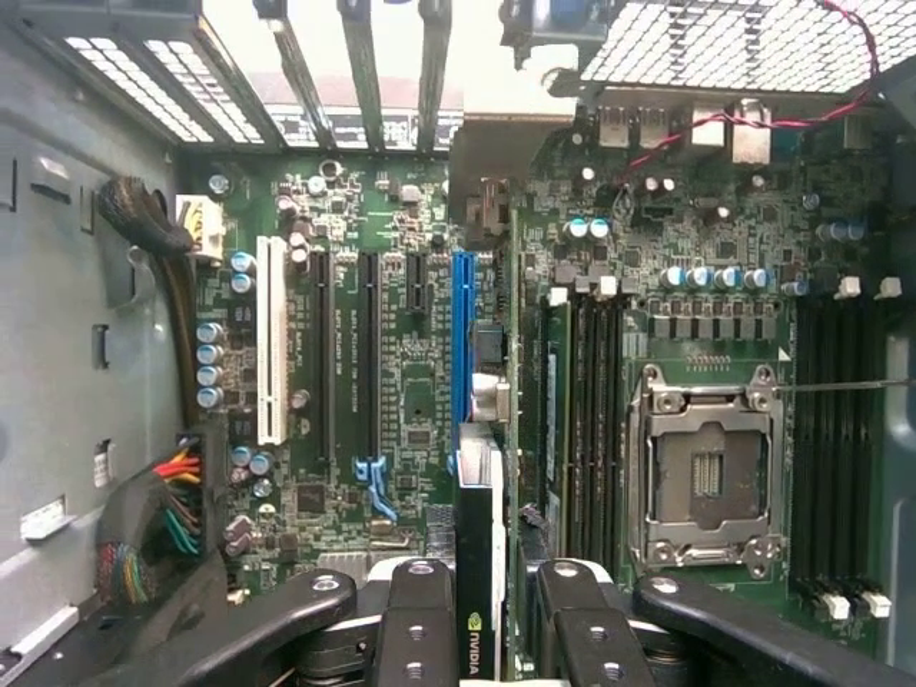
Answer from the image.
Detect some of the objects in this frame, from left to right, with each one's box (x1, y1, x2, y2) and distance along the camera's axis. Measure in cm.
black cable bundle: [96, 469, 167, 605], 17.9 cm
black cable bundle: [99, 177, 193, 258], 17.8 cm
black cable bundle: [153, 256, 199, 427], 22.6 cm
green computer motherboard: [193, 130, 893, 653], 25.4 cm

